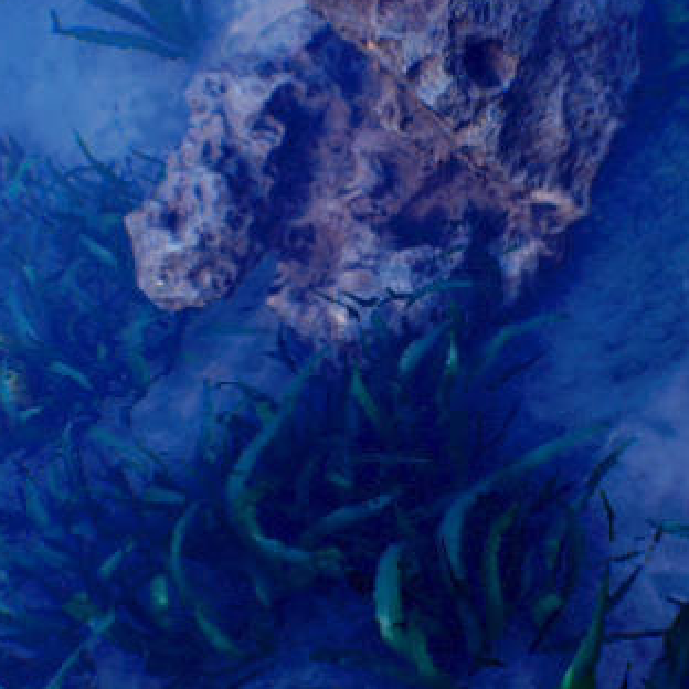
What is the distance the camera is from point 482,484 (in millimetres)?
3569

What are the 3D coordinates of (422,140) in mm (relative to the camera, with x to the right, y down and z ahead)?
(522, -1279, 4480)

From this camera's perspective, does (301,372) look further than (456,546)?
Yes

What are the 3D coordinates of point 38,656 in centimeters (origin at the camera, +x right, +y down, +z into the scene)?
(-192, 202, 481)

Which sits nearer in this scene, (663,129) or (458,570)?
(458,570)

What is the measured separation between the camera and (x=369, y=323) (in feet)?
16.4

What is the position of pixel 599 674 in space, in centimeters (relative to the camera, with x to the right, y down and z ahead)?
(129, 167, 334)

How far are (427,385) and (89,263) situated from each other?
319 cm

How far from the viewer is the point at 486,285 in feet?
15.8

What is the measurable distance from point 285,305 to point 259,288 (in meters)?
0.90

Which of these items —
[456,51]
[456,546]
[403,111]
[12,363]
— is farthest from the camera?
[12,363]

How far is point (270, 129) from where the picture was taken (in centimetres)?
503

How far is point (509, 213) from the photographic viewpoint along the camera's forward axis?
15.6 feet

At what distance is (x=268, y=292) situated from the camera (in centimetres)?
628

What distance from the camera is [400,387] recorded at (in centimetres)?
433

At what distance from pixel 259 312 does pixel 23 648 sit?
2.96m

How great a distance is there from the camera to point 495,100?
3950mm

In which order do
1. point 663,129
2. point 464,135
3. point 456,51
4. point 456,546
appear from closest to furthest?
point 456,546, point 456,51, point 464,135, point 663,129

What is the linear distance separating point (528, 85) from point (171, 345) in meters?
3.40

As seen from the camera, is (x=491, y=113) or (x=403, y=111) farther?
(x=403, y=111)

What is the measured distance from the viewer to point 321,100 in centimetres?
514

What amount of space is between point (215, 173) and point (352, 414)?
1.87 meters

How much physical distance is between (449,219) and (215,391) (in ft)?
7.58
